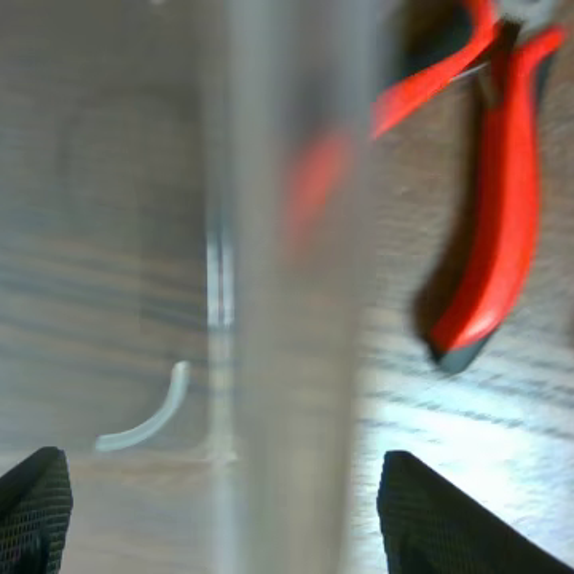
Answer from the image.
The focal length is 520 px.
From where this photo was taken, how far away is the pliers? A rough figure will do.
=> 11 cm
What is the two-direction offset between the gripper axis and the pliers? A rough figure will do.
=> right by 6 cm, then up by 7 cm
